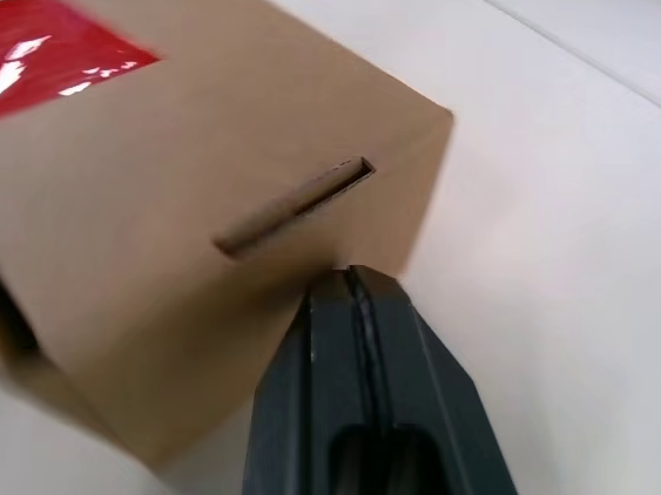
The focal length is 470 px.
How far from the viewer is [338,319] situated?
6.9 cm

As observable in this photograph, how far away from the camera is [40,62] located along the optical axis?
0.095 m

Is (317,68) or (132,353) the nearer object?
(132,353)

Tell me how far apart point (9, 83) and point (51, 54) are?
0.041ft

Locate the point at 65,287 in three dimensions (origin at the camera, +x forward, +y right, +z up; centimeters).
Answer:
(6.3, -3.6, -0.5)

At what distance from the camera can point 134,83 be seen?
0.094 metres

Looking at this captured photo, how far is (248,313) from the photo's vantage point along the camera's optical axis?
0.265 ft

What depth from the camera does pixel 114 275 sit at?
65 millimetres

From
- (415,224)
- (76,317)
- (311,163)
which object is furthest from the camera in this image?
(415,224)

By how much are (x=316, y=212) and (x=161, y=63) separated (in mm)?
52

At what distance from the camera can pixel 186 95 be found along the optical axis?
93 millimetres

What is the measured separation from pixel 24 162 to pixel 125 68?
0.032m

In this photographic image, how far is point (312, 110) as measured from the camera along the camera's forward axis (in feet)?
0.307

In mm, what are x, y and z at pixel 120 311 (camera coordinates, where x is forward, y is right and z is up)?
(62, -28, -9)

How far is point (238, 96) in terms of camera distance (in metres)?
0.095

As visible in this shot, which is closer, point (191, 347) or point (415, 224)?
point (191, 347)

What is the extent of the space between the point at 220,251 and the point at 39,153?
0.125ft

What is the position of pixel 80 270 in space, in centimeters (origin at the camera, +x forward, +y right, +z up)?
(6.5, -3.5, -0.3)

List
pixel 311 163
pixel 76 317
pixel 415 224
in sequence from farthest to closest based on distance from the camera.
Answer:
pixel 415 224, pixel 311 163, pixel 76 317

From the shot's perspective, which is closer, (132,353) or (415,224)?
(132,353)

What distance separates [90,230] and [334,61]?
2.63 inches

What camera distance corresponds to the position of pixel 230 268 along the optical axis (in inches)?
2.77

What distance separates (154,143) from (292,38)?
0.163ft
